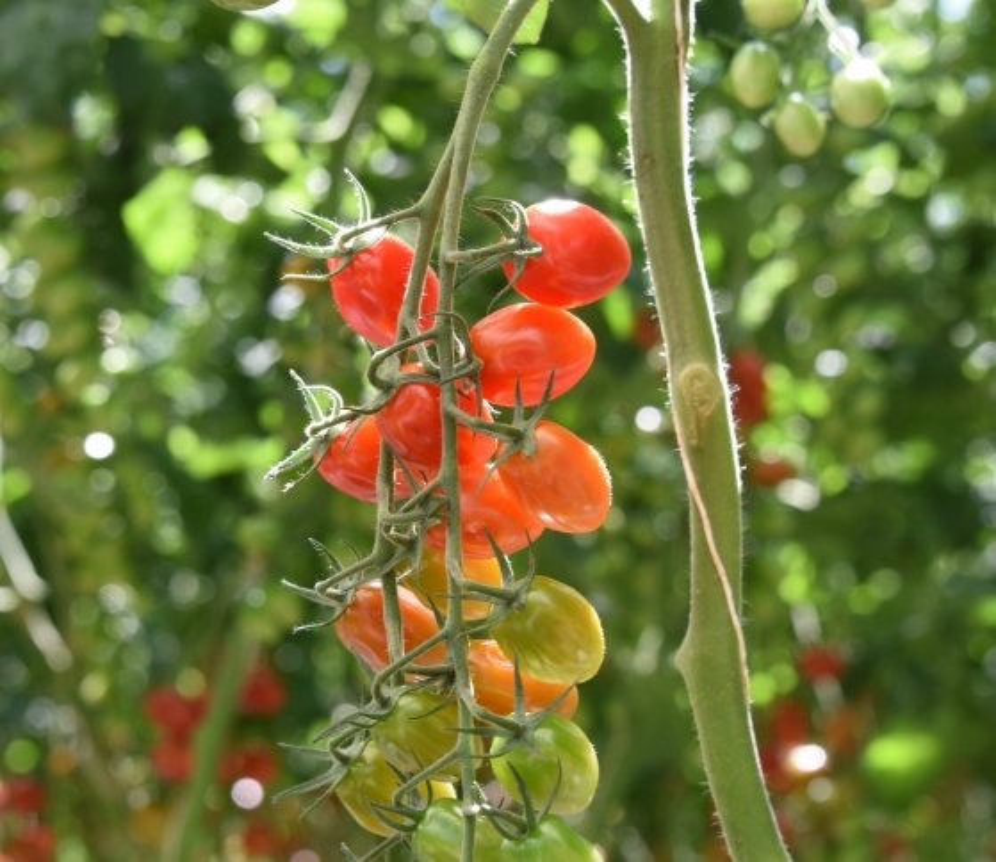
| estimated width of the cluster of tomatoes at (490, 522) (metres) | 0.073 |
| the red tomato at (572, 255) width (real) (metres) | 0.031 |
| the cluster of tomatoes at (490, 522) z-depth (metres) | 0.539 |
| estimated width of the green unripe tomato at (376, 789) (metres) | 0.031 |
